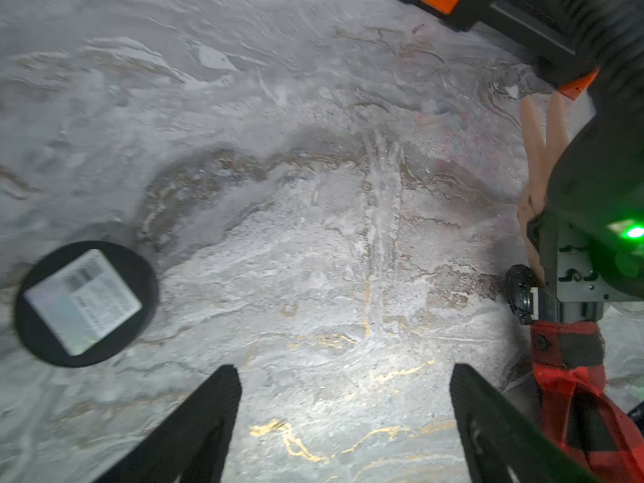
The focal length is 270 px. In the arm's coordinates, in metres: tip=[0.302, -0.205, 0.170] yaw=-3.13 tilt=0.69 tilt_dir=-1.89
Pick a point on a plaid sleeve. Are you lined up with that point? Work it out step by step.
Plaid sleeve: at (585, 401)
Spot straight below the gripper: (301, 320)
Offset right in the picture ≈ 0.228 m
Offset up in the picture ≈ -0.061 m
Picture right, in the arm's axes = (cos(yaw), sin(yaw)) = (cos(-3.13), sin(-3.13)) = (-1.000, -0.012)
Picture up, in the arm's axes = (-sin(yaw), cos(yaw)) = (0.012, -1.000)
Move = offset right × picture right + offset up × picture up = 0.228 × (-1.000, -0.012) + (-0.061) × (0.012, -1.000) = (-0.229, 0.058) m
Target = tip + move = (0.302, -0.205) + (-0.229, 0.058) = (0.073, -0.147) m
Distance to move = √((-0.229)² + 0.058²) = 0.236 m
Lined up (within 0.02 m)? 0.236 ≥ 0.02, so no
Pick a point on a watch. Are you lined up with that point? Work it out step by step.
Watch: at (520, 298)
Spot straight below the gripper: (301, 320)
Offset right in the picture ≈ 0.201 m
Offset up in the picture ≈ 0.017 m
Picture right, in the arm's axes = (cos(yaw), sin(yaw)) = (cos(-3.13), sin(-3.13)) = (-1.000, -0.012)
Picture up, in the arm's axes = (-sin(yaw), cos(yaw)) = (0.012, -1.000)
Move = offset right × picture right + offset up × picture up = 0.201 × (-1.000, -0.012) + 0.017 × (0.012, -1.000) = (-0.201, -0.019) m
Target = tip + move = (0.302, -0.205) + (-0.201, -0.019) = (0.101, -0.224) m
Distance to move = √((-0.201)² + (-0.019)²) = 0.202 m
Lined up (within 0.02 m)? 0.202 ≥ 0.02, so no
